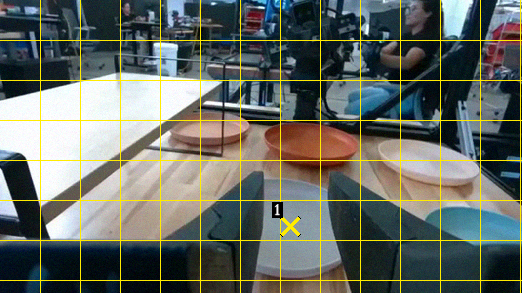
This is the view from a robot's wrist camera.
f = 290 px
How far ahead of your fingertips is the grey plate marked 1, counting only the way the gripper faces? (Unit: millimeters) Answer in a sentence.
It's 219 millimetres.

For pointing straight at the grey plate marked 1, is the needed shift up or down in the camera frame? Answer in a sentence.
I'd say down.

